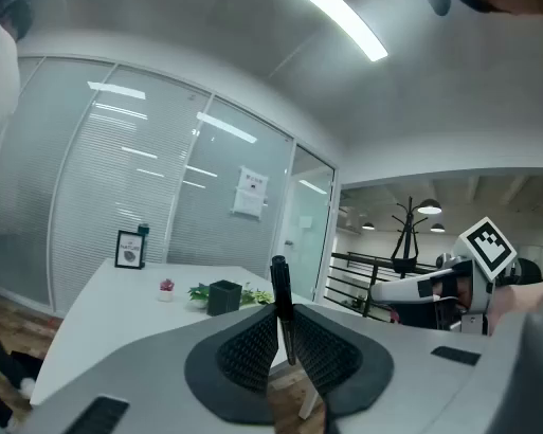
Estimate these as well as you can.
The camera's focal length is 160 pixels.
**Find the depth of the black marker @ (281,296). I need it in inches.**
4.1in

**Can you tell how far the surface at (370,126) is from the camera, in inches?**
89.1in

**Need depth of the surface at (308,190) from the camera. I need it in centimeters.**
243.5cm

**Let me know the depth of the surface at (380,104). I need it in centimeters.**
207.7cm

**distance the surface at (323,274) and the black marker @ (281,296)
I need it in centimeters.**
241.8cm

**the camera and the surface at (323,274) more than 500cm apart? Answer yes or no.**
no

